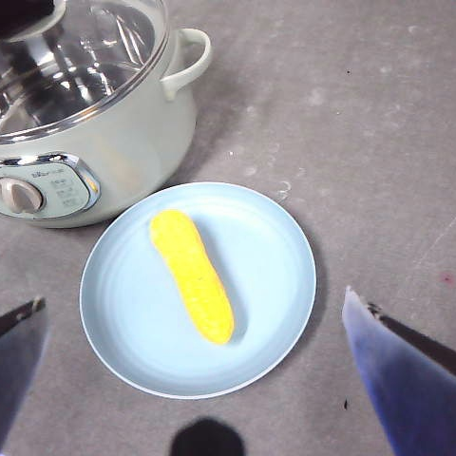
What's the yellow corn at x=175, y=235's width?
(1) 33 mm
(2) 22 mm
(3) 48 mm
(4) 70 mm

(1) 33 mm

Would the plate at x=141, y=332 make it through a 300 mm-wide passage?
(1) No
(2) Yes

(2) Yes

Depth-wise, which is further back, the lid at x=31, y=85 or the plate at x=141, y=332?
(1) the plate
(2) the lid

(2) the lid

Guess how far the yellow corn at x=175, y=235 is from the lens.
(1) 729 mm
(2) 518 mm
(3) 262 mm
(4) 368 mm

(4) 368 mm

